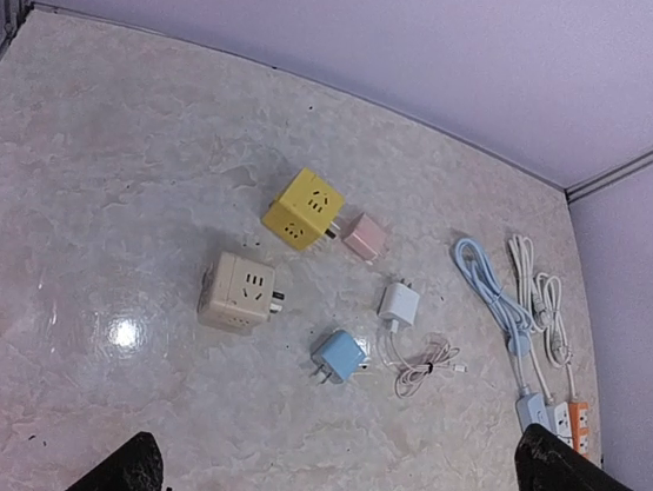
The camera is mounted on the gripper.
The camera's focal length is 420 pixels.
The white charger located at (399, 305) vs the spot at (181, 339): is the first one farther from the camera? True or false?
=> True
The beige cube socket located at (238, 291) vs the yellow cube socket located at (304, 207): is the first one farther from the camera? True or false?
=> False
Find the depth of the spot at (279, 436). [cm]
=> 39.4 cm
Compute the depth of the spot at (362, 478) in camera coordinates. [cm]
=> 41.9 cm
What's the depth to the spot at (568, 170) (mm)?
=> 838 mm
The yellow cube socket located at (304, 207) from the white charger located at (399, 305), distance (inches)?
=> 6.6 in
